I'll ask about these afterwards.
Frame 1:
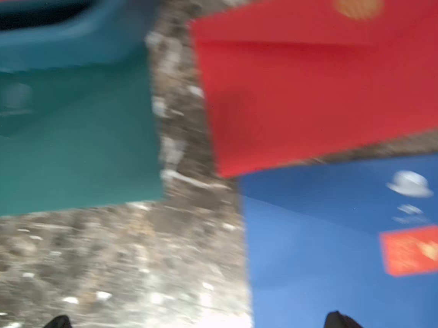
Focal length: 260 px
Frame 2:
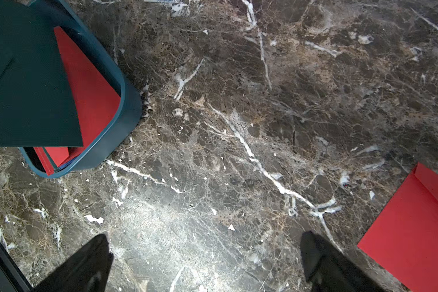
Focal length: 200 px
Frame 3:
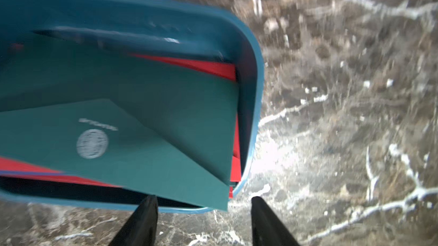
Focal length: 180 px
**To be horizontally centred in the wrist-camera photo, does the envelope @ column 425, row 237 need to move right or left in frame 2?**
Left

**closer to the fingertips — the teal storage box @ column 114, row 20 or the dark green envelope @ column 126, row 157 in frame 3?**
The dark green envelope

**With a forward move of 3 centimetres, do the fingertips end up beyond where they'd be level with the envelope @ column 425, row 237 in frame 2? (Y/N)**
N

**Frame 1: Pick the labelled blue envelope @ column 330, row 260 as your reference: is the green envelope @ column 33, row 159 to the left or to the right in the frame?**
Left

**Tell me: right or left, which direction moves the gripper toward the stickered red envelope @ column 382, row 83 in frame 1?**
Right

